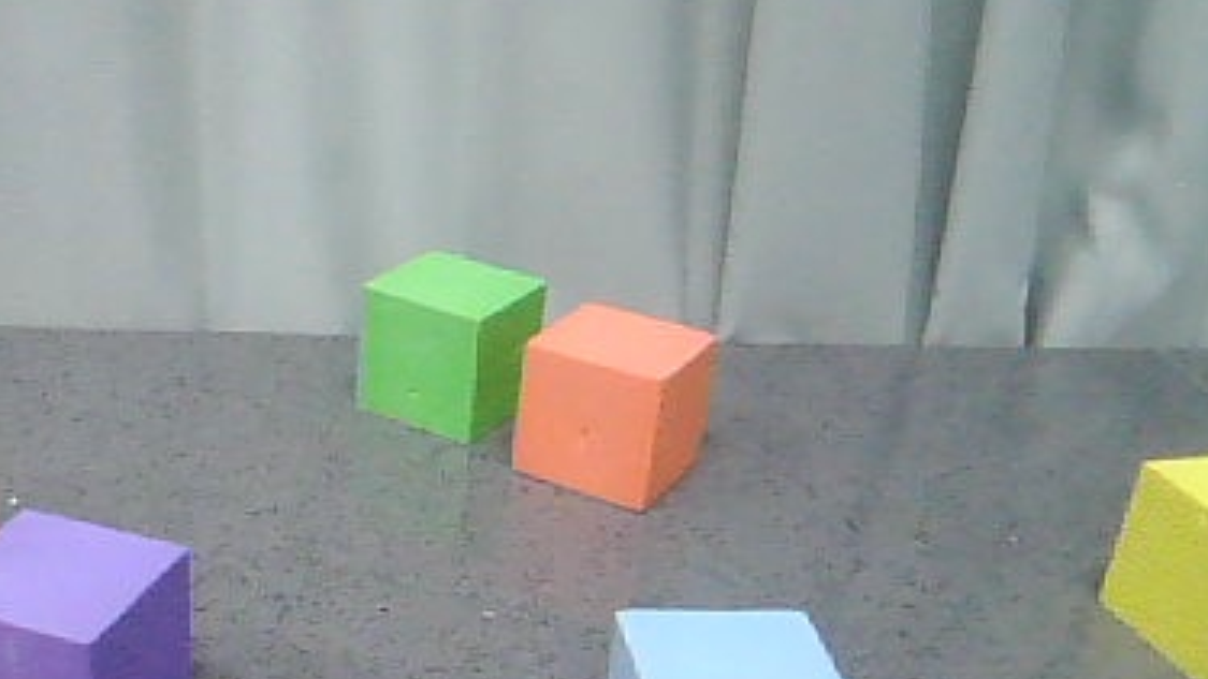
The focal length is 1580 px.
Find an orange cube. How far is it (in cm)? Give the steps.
Location: (616, 384)
Endpoints: (589, 495), (634, 314)
Size in pixels = √((634 - 589)² + (495 - 314)²) = 187 px
Real size ≈ 8.0 cm
Depth = focal length · real size / size in pixels = 1580 · 8.0 / 187 = 67.6 cm
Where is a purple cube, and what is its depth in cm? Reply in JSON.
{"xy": [59, 625], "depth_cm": 45.6}
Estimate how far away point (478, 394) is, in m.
0.687
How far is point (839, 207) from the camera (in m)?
0.770
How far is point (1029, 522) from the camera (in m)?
0.658
